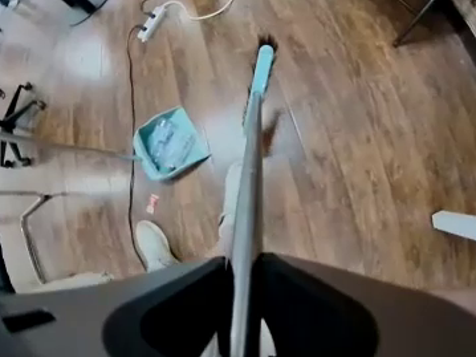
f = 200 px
Q: Is the width of the dustpan at (188,150) above 40 centimetres? Write 1 for yes and 0 for no.
A: 0
